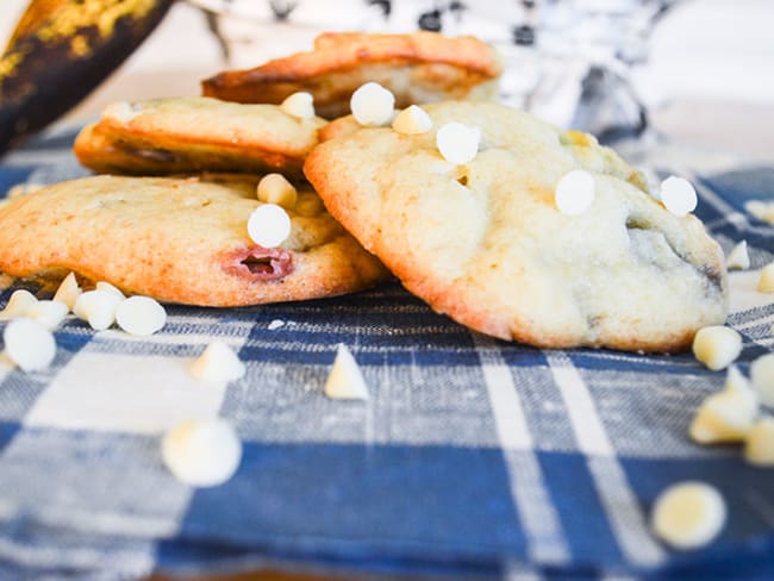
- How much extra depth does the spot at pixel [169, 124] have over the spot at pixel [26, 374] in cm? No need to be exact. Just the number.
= 4
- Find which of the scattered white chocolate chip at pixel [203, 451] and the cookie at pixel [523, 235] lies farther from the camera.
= cookie
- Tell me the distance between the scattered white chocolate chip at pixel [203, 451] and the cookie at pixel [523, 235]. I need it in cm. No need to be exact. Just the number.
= 7
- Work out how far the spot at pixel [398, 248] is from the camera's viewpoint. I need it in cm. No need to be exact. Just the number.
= 19
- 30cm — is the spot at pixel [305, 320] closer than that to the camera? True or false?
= true
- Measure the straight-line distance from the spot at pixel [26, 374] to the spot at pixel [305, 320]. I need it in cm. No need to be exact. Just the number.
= 5
